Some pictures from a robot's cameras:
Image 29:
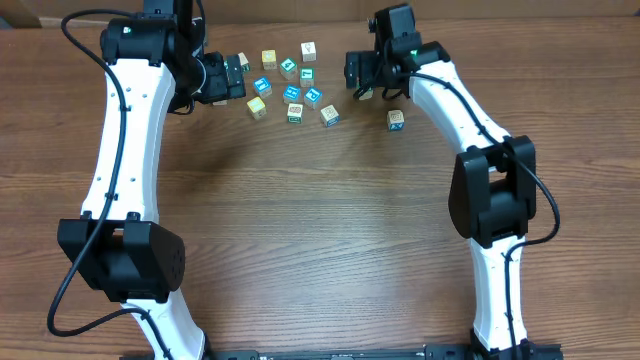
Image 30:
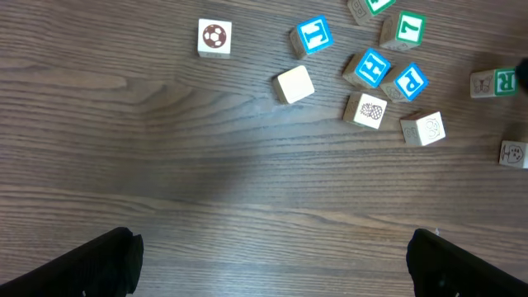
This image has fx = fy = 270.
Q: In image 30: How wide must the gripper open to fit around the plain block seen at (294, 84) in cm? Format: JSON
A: {"value_cm": 3.8}
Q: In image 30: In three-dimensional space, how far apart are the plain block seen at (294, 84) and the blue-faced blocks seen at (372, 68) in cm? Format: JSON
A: {"value_cm": 8.4}
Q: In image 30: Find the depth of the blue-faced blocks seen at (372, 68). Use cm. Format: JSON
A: {"value_cm": 27.4}
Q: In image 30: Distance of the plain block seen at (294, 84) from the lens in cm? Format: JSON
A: {"value_cm": 26.4}
